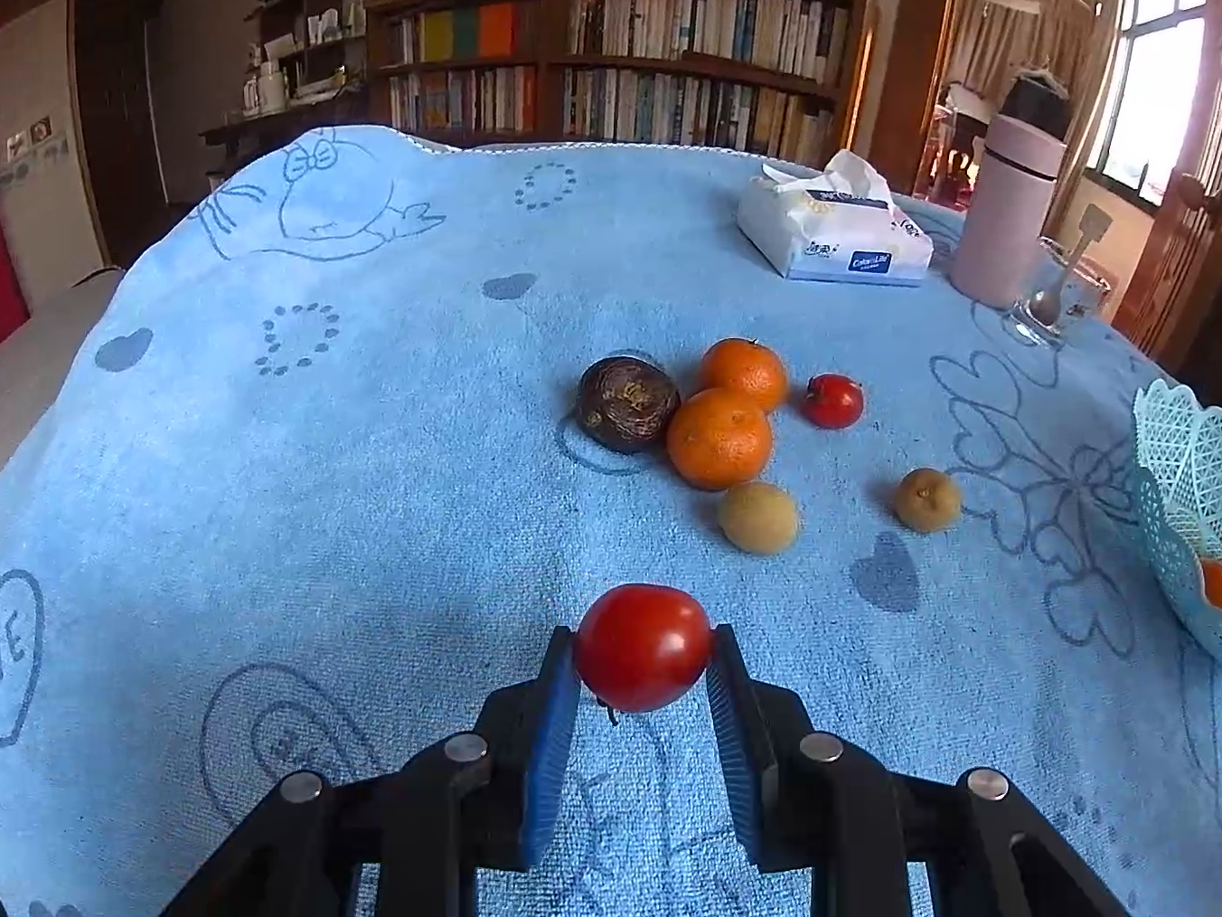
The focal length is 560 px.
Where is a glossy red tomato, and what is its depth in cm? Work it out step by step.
Location: (644, 647)
Edges: (589, 690), (695, 599)
Apparent size = sqrt((695 - 589)**2 + (690 - 599)**2) = 140 px
True size ~ 2.9 cm
Distance = focal length * true size / apparent size = 560 * 2.9 / 140 = 11.6 cm
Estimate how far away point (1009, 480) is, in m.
0.237
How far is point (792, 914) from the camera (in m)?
0.114
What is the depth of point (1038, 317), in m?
0.344
